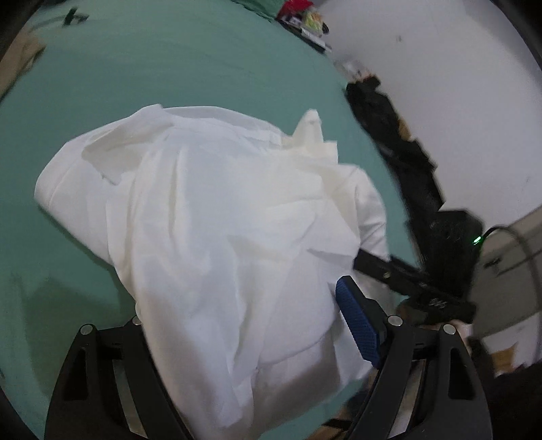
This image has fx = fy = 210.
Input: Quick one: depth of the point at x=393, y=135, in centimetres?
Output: About 56.3 cm.
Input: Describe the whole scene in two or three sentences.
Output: A crumpled piece of white fabric is spread over a flat green surface. Black gripper parts with blue tips reach in from the bottom of the view, and more black robotic equipment is visible on the right. A pale background fills the upper right corner.
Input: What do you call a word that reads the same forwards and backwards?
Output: A word that reads the same in both directions is called a palindrome.
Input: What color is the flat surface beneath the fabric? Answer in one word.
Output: Green
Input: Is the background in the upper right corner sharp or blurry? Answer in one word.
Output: Blurry
